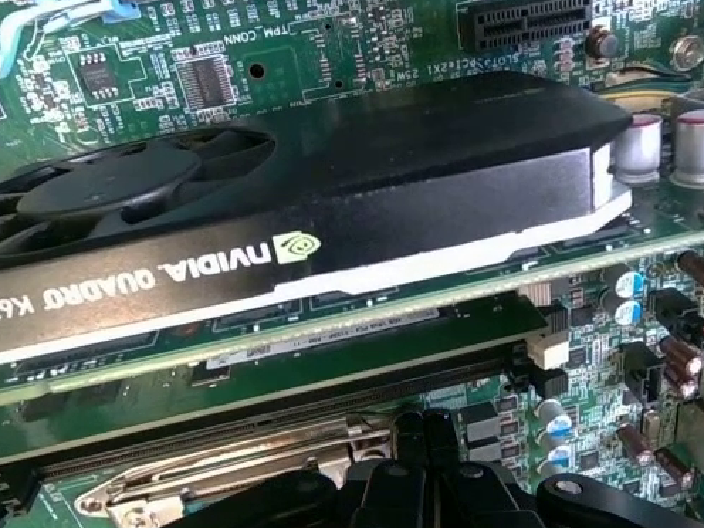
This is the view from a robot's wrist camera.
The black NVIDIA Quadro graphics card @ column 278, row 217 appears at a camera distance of 58 mm.
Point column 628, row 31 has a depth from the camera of 122 mm.
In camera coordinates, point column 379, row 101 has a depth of 95 mm.
